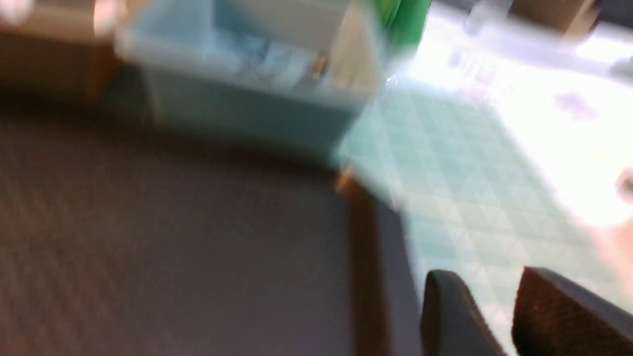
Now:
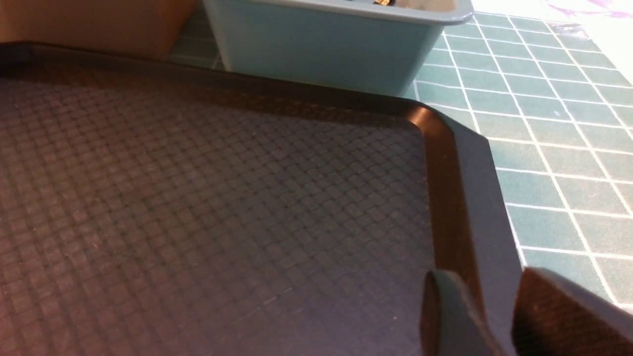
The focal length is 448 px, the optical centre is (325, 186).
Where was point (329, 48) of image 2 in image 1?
[260, 113]
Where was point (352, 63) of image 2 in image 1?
[280, 129]
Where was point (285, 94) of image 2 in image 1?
[214, 152]
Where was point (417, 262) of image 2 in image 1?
[331, 318]
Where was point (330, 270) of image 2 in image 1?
[246, 323]
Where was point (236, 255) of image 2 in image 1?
[149, 306]
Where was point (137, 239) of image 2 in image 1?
[42, 285]
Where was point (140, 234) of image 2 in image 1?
[46, 280]
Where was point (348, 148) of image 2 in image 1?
[272, 206]
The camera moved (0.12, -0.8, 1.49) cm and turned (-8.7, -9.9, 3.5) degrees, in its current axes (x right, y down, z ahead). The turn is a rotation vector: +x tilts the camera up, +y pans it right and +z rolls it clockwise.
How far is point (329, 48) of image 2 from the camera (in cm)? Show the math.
Match in image 1: (260, 113)
Lens distortion: small
With the camera's turn undone = (260, 113) rotated by (8.7, 9.9, -3.5) degrees = (330, 44)
Disparity in y = 44 - 48 = -4 px, too small to triangulate
Estimated depth ≈ 36.6 cm
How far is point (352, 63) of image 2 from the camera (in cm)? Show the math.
Match in image 1: (280, 129)
Lens distortion: small
With the camera's turn undone = (280, 129) rotated by (8.7, 9.9, -3.5) degrees = (352, 59)
Disparity in y = 59 - 63 = -4 px, too small to triangulate
Estimated depth ≈ 37.8 cm
